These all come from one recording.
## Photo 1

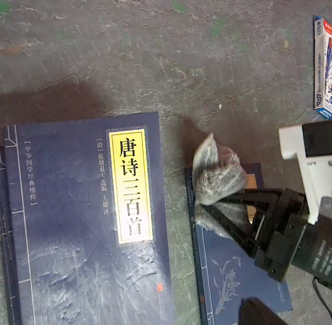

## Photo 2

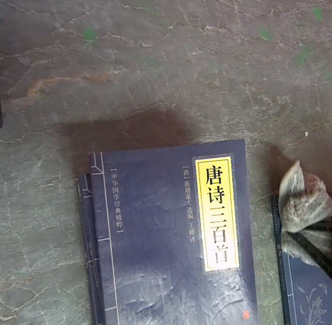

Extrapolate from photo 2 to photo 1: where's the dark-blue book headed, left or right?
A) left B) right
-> A
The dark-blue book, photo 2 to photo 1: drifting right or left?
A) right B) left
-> B
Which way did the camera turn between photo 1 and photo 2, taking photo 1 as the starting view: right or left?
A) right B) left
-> B
